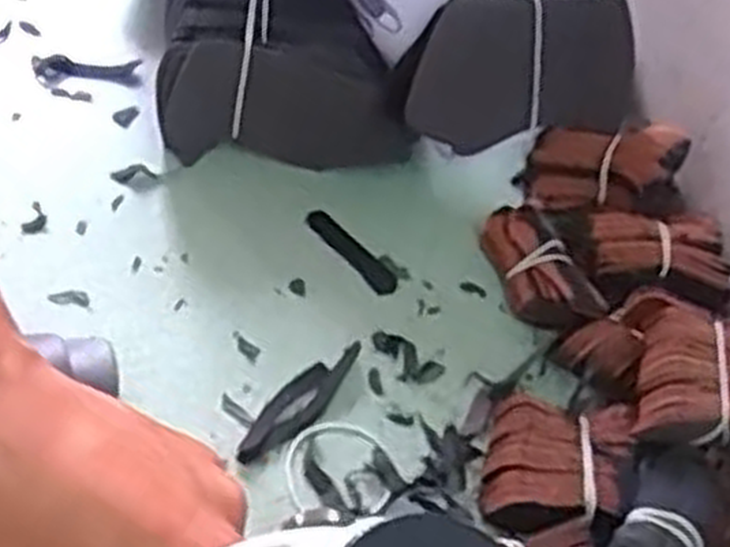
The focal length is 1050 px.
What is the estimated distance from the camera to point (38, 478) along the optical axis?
0.247 m

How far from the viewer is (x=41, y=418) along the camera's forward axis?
255 mm

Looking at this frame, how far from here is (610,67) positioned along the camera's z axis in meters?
0.645

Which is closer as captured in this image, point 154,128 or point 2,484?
point 2,484

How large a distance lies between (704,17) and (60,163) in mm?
366

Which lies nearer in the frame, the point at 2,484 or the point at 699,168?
the point at 2,484

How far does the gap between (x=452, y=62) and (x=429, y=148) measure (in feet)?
0.206

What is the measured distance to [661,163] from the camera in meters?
0.585

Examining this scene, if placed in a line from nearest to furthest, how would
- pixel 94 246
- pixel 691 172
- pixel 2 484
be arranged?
pixel 2 484, pixel 94 246, pixel 691 172

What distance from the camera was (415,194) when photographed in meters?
0.619

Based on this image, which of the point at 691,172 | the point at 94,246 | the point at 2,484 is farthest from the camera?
the point at 691,172

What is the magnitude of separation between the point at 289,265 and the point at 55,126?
0.165 m

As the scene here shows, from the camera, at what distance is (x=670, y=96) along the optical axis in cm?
64.1

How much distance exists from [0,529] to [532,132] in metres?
0.432

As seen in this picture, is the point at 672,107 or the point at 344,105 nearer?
the point at 344,105

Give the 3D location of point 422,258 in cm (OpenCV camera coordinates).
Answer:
(3.1, -0.8, 58.9)

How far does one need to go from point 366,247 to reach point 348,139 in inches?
2.43

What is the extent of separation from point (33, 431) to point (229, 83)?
13.88 inches

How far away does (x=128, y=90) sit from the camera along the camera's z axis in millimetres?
626

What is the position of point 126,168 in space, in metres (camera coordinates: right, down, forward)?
(-0.138, -0.061, 0.592)

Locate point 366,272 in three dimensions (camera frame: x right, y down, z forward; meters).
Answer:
(0.000, -0.001, 0.584)

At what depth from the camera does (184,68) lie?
56.1 cm

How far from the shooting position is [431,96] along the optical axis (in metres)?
0.561
